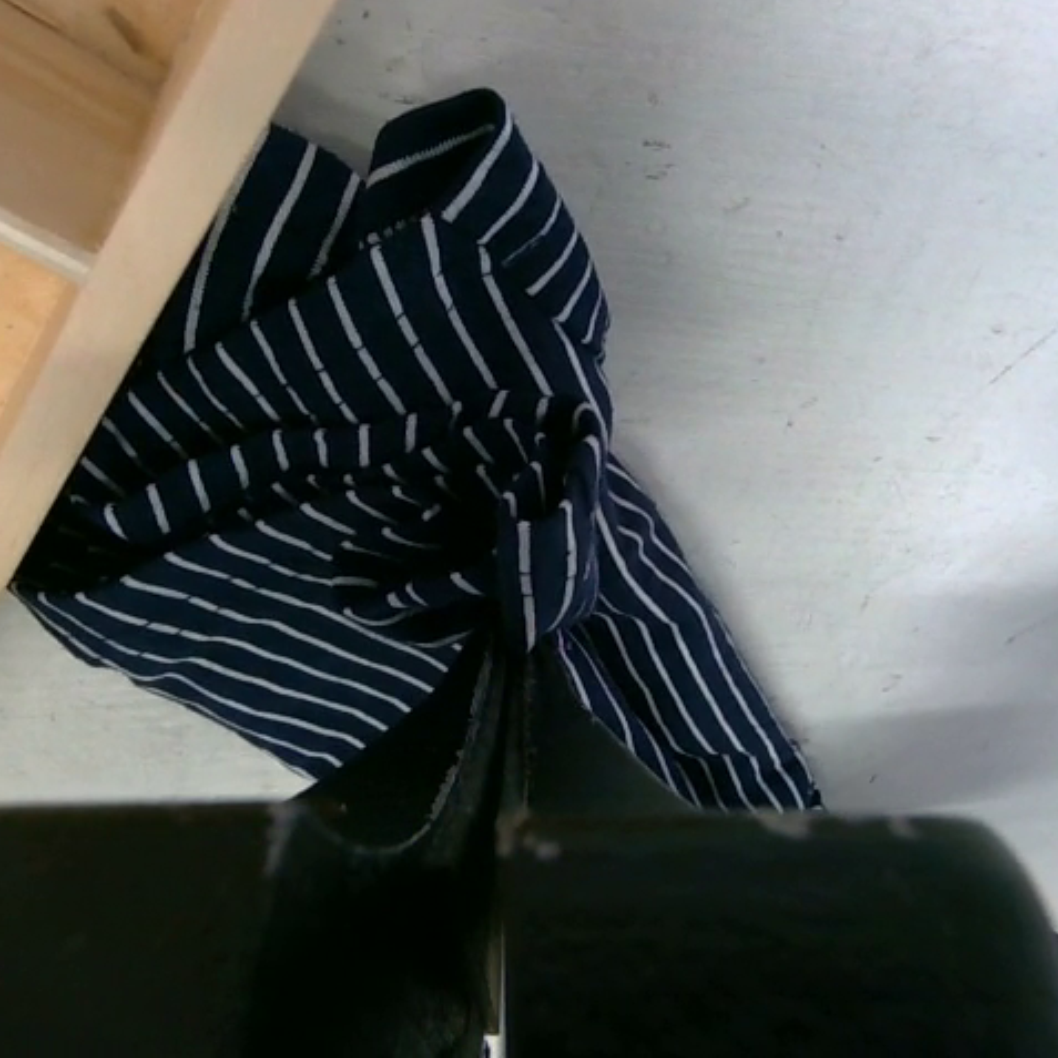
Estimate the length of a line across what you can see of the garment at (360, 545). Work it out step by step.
Physical size ≈ 11.0 cm
Opposite edges: (90, 660), (609, 440)
Apparent size = √((609 - 90)² + (660 - 440)²) = 564 px
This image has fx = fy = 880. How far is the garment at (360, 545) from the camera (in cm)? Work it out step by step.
Distance from the camera = focal length · physical size / apparent size = 880 · 11.0 / 564 = 17.2 cm
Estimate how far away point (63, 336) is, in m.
0.08
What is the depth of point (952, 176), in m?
0.14
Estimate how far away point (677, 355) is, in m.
0.16
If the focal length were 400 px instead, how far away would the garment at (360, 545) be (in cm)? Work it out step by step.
Distance from the camera = focal length · physical size / apparent size = 400 · 11.0 / 564 = 7.8 cm
